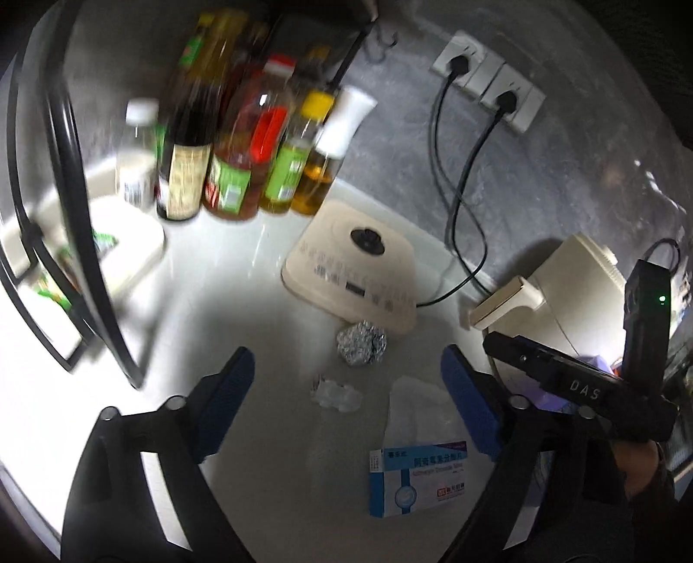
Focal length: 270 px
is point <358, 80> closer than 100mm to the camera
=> no
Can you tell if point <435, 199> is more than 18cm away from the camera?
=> yes
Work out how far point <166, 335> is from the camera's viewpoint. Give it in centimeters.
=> around 19.1cm
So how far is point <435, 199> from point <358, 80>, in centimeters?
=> around 24.1cm
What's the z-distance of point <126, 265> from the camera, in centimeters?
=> around 19.1cm
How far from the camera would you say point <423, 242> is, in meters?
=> around 0.468m
